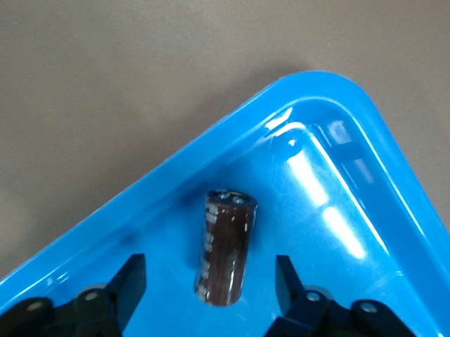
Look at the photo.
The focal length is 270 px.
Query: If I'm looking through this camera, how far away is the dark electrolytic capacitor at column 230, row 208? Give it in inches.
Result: Roughly 5.4 inches from the viewpoint.
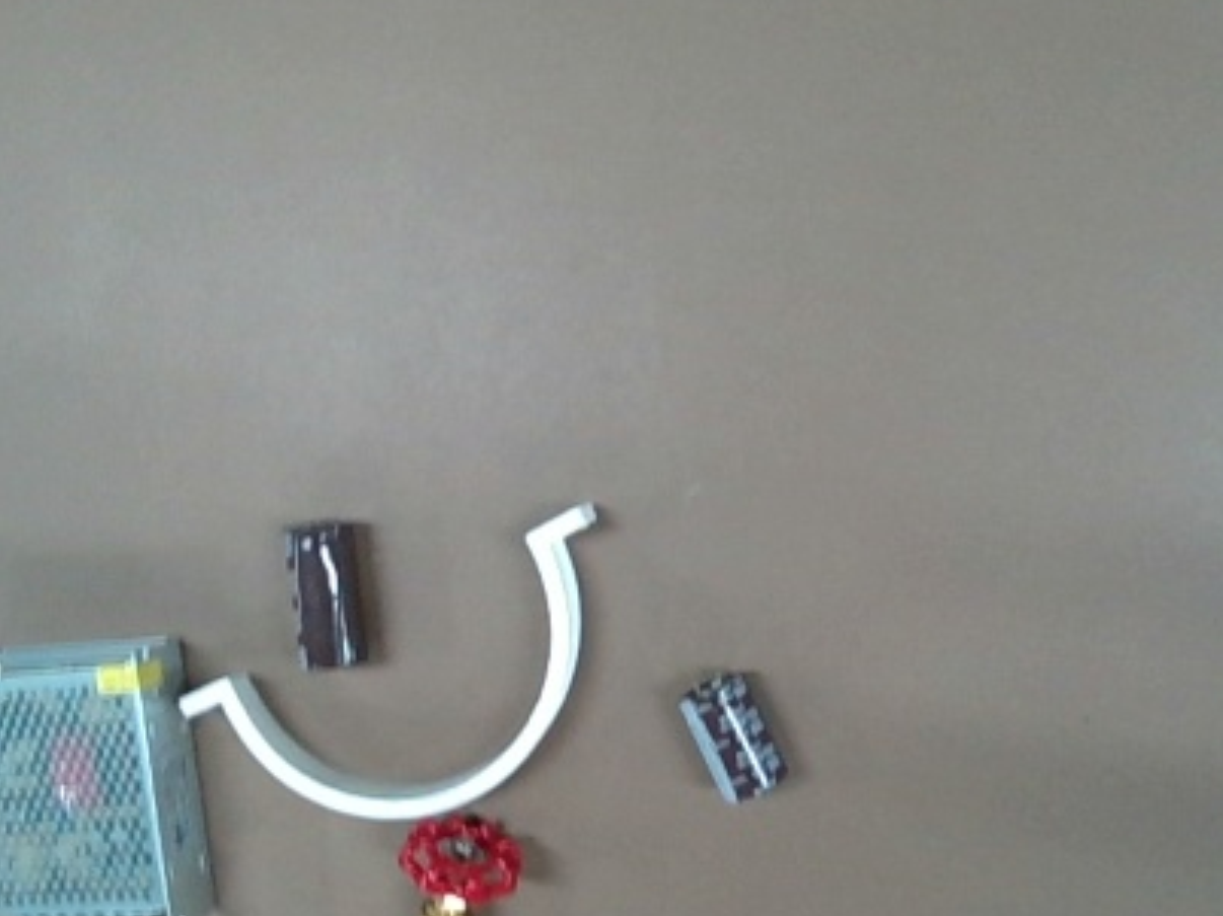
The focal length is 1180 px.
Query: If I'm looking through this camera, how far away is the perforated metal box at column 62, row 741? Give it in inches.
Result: Roughly 19.8 inches from the viewpoint.
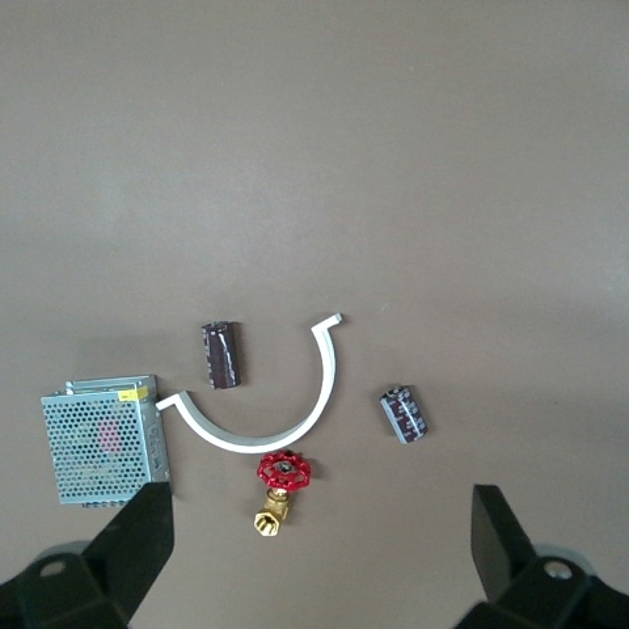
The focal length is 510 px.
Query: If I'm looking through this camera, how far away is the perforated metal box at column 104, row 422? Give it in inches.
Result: Roughly 19.0 inches from the viewpoint.
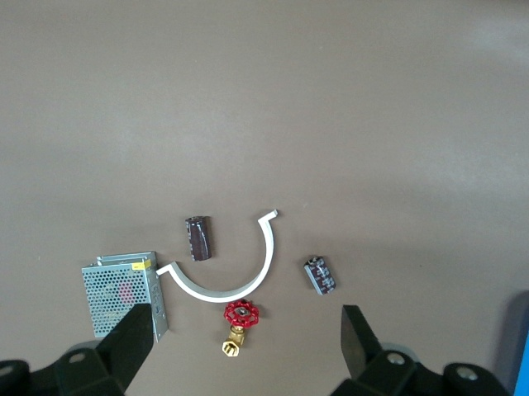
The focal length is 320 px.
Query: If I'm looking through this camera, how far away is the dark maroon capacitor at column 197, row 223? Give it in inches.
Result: Roughly 18.0 inches from the viewpoint.
